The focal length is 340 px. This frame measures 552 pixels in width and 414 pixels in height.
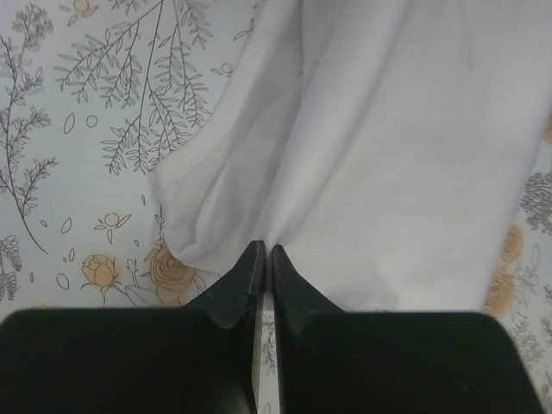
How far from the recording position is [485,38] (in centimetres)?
24.1

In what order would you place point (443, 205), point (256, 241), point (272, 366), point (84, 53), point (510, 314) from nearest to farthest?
point (256, 241)
point (84, 53)
point (272, 366)
point (443, 205)
point (510, 314)

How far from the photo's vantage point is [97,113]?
18.5 centimetres

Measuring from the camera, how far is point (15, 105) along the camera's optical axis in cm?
17.5

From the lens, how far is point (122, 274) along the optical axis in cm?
19.2

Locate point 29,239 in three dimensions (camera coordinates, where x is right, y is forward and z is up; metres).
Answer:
(-0.129, 0.180, -0.016)

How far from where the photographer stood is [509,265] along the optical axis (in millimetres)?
260

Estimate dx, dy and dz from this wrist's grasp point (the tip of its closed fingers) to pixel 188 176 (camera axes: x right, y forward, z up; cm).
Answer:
(-4.5, 4.5, 3.7)

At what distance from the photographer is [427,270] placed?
23.6 centimetres

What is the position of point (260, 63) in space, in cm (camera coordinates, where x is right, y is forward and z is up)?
(-0.5, 20.1, 8.8)

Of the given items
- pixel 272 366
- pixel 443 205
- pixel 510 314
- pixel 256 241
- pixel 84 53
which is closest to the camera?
pixel 256 241

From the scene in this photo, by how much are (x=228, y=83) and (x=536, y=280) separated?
28.0 centimetres

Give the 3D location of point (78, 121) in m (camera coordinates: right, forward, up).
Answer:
(-0.104, 0.183, 0.048)

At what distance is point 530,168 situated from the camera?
0.834ft

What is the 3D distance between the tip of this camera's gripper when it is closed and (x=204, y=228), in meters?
0.06

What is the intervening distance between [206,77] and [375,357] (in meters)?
0.20

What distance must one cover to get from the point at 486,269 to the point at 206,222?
0.685ft

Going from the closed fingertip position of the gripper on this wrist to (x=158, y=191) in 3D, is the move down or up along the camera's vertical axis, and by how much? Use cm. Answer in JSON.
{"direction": "up", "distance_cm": 2.8}

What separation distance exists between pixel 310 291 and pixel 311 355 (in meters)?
0.04

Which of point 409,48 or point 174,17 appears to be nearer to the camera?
point 174,17

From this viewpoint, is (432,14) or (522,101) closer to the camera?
(432,14)

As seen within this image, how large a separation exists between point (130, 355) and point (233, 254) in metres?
0.16

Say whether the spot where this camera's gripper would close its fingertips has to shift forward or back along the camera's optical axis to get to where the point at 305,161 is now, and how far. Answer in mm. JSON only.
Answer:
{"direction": "forward", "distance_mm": 25}

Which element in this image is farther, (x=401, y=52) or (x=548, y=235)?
(x=548, y=235)

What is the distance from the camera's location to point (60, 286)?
18.4 cm

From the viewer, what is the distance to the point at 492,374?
0.03 m

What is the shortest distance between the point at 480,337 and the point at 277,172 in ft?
0.50
